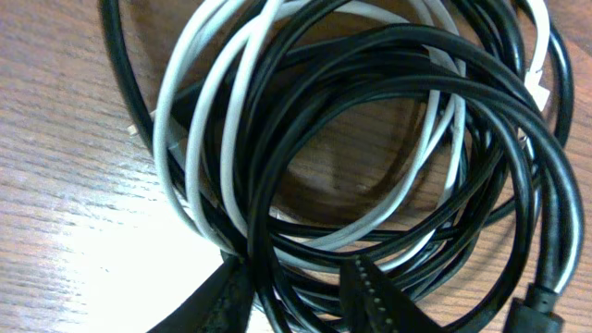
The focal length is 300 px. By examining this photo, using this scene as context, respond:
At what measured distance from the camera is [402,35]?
0.269 ft

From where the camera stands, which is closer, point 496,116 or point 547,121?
point 496,116

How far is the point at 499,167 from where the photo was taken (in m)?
0.108

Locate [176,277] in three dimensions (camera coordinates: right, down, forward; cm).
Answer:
(-4.6, 4.1, 11.2)

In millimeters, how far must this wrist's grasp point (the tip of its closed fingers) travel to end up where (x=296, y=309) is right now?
14

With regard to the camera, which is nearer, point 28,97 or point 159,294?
point 28,97

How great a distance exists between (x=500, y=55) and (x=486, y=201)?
0.051 meters

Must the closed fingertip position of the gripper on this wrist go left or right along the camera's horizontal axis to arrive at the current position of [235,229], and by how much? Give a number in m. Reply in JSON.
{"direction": "left", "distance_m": 0.019}

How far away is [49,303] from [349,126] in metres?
0.124

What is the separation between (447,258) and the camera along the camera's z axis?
4.46 inches

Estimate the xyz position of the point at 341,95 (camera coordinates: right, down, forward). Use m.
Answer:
(0.013, -0.021, 0.088)

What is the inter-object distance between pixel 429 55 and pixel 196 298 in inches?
3.70

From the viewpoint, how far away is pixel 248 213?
8.8 cm

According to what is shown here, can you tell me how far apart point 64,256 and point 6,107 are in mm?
51

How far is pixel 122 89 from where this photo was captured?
0.274 ft

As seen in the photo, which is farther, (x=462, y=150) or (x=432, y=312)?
(x=432, y=312)

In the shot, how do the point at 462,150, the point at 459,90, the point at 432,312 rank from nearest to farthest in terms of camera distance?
the point at 459,90 → the point at 462,150 → the point at 432,312

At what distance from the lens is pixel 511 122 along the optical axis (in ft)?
0.299

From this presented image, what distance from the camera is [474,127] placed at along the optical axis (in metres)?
0.106

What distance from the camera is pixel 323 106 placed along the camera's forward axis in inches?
3.43

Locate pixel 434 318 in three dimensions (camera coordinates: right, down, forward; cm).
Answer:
(6.6, 7.3, 14.4)

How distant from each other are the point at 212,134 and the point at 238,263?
39 mm

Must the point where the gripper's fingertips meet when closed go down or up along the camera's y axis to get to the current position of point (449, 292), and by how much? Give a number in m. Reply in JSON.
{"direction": "down", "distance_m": 0.026}

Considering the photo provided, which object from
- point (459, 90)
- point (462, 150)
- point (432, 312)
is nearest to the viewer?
point (459, 90)

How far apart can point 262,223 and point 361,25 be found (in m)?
0.069

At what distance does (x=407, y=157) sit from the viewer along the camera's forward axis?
0.112 m

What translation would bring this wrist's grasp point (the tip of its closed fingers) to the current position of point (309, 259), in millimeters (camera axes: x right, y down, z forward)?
(5, -2, 7)
